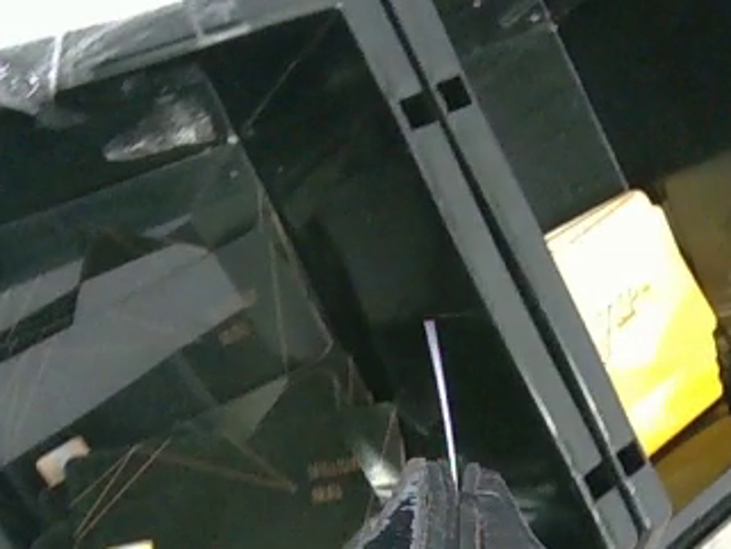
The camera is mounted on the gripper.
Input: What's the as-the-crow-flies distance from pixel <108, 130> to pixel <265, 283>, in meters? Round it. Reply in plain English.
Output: The Euclidean distance from pixel <108, 130> to pixel <265, 283> measures 0.07 meters.
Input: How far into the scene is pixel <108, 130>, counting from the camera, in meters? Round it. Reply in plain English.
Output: In camera coordinates, pixel <108, 130> has a depth of 0.20 meters.
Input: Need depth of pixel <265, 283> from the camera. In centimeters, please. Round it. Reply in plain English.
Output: Pixel <265, 283> lies at roughly 25 centimeters from the camera.
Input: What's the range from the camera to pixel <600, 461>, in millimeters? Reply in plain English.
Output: The camera is separated from pixel <600, 461> by 188 millimeters.
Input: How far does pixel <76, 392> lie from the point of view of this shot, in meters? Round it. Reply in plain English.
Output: In this image, the depth of pixel <76, 392> is roughly 0.23 meters.
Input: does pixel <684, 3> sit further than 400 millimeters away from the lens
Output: no
